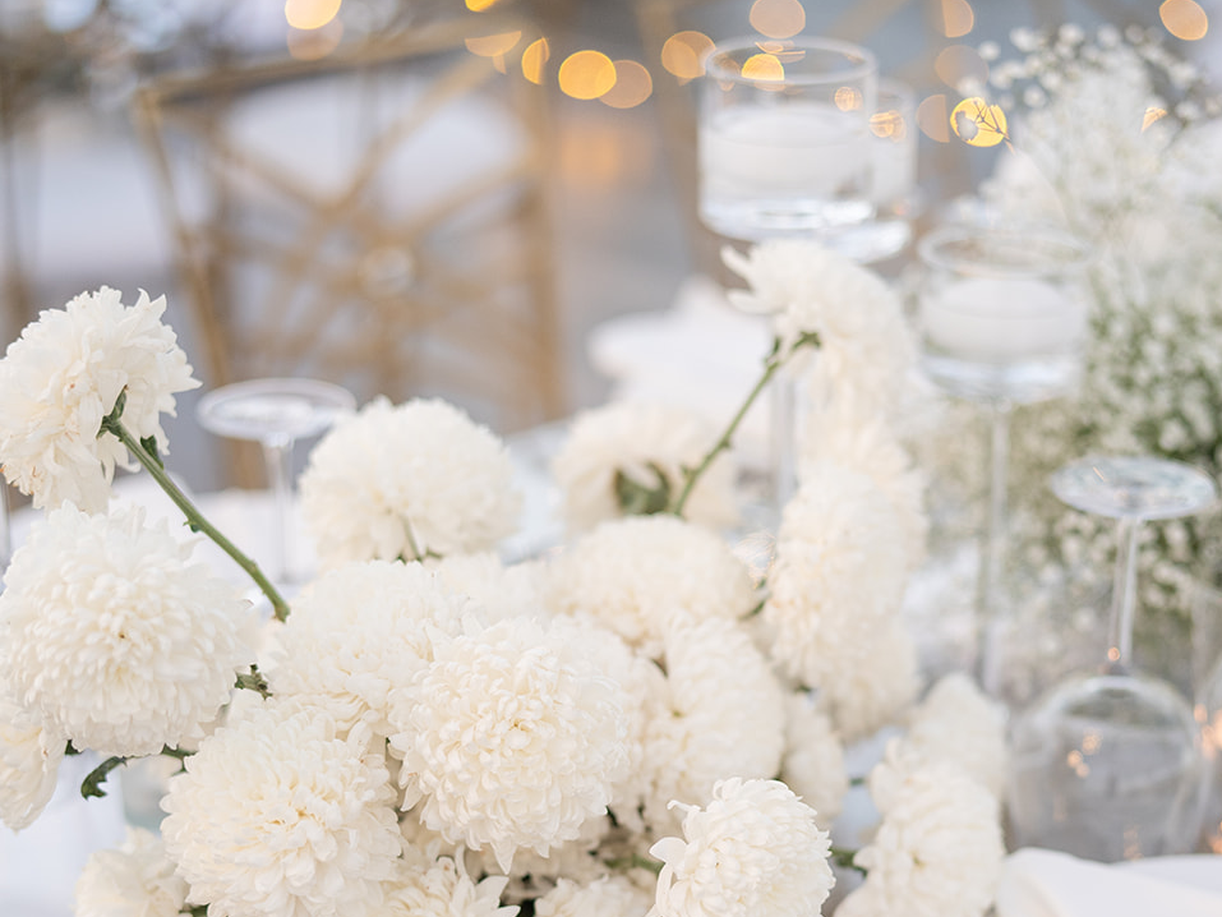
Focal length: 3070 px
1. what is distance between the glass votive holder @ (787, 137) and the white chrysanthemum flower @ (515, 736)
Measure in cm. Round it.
51 cm
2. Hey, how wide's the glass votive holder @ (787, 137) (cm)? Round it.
9 cm
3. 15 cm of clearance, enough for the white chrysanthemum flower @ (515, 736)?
yes
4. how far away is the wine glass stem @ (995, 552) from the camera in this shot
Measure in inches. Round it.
61 in
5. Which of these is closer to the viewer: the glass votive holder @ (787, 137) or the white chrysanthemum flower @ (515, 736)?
the white chrysanthemum flower
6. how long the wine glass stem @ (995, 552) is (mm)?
150 mm
